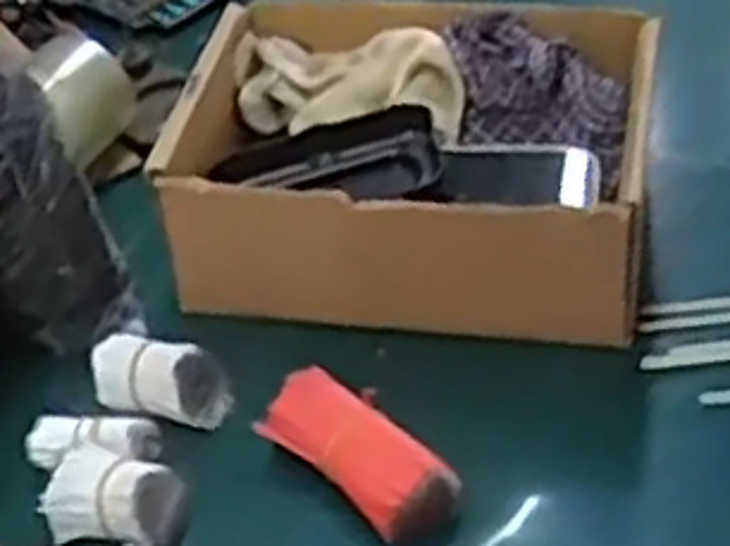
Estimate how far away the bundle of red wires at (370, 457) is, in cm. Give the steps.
Opposite edges: (282, 384), (447, 525)
True size: about 9.0 cm
Size in pixels = sqrt((447 - 282)^2 + (525 - 384)^2) = 217 px
Focal length: about 1470 px
Distance = focal length * true size / size in pixels = 1470 * 9.0 / 217 = 61.0 cm
